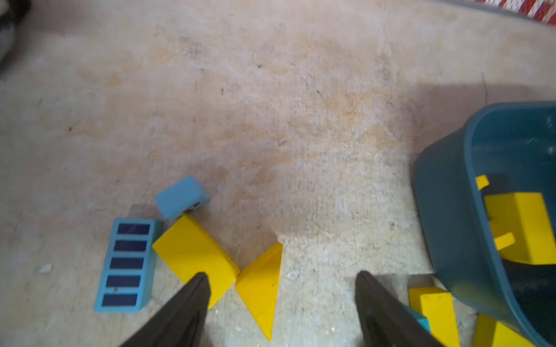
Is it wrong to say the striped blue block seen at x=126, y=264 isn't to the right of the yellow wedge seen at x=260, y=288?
no
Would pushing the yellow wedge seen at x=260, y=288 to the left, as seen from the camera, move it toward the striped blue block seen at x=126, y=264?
yes
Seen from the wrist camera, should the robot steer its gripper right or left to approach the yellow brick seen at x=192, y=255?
left
